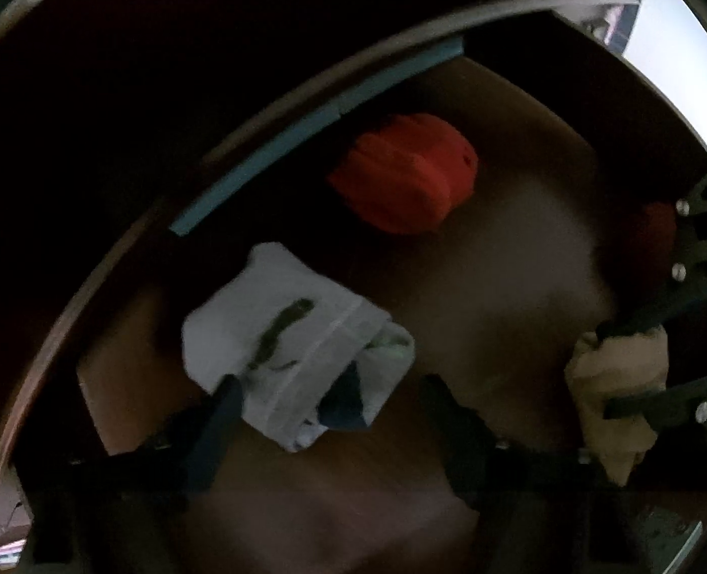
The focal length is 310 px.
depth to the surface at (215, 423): 0.077 m
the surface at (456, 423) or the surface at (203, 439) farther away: the surface at (456, 423)
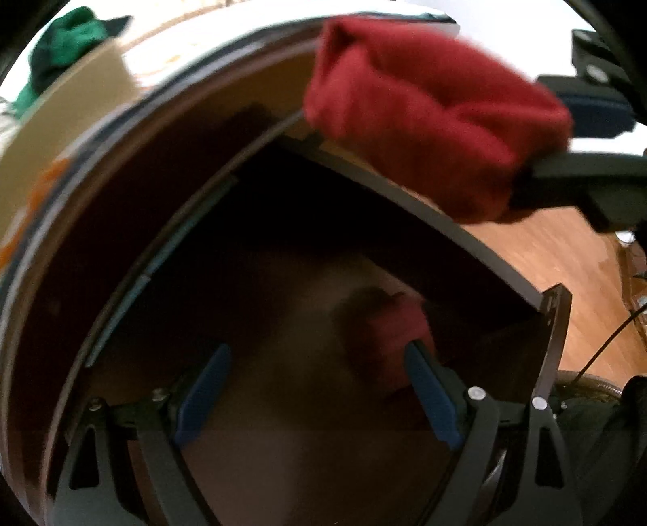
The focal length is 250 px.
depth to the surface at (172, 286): 0.195 m
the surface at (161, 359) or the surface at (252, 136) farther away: the surface at (161, 359)
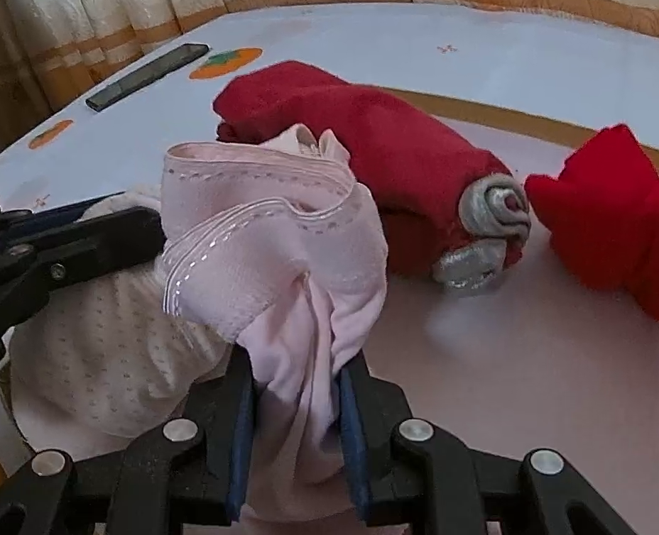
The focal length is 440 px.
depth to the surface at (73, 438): 0.119 m
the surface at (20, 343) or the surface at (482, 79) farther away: the surface at (482, 79)
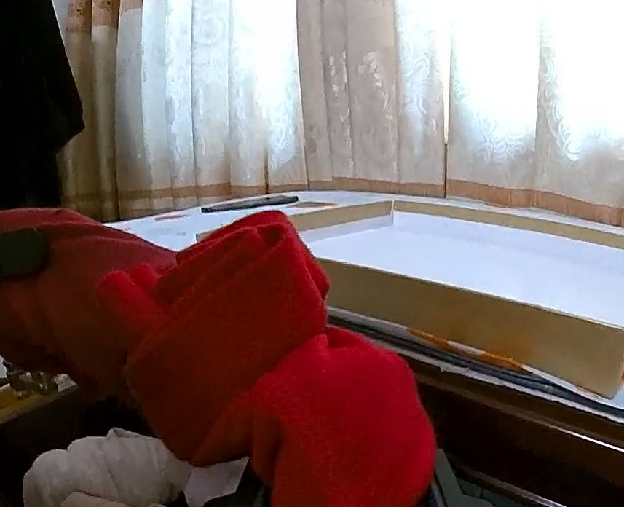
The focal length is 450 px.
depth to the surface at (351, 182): 0.934 m
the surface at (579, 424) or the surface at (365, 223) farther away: the surface at (365, 223)
